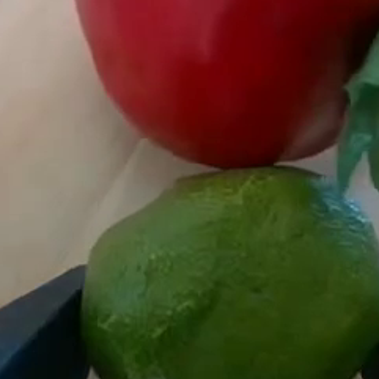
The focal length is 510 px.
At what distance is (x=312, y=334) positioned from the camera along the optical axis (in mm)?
74

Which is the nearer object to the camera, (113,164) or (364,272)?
(364,272)

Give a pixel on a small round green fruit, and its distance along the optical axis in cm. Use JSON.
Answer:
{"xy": [233, 305], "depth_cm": 7.3}

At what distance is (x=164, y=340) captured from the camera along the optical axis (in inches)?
2.92

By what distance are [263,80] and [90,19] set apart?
0.031 meters

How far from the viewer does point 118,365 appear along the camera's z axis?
0.077 m

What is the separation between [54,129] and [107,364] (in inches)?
2.11

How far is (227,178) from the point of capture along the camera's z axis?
0.082 m

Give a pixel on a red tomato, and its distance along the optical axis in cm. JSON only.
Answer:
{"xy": [283, 24], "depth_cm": 6.8}

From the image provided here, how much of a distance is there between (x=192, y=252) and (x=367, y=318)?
28 millimetres

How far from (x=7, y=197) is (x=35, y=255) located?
0.54 inches

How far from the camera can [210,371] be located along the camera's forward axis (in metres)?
0.074

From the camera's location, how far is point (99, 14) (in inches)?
3.17

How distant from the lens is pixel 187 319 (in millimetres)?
74

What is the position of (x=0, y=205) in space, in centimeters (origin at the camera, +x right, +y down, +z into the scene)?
(-4.0, 0.3, 10.7)

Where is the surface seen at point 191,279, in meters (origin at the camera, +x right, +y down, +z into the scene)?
(0.000, 0.013, 0.074)

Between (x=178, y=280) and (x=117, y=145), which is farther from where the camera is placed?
(x=117, y=145)

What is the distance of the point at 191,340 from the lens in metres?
0.074
